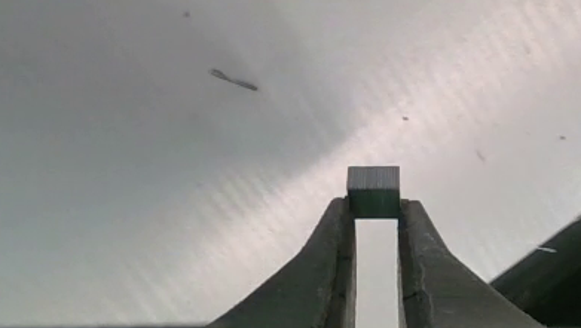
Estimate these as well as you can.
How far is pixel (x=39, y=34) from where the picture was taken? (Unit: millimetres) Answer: Roughly 159 mm
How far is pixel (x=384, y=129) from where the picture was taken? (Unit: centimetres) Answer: Roughly 17.8 cm
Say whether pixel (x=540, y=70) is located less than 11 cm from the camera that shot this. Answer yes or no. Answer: No
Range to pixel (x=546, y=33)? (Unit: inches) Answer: Roughly 6.8 in
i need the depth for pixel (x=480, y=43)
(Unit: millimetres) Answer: Roughly 172 mm
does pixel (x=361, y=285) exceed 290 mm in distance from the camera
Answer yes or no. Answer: No
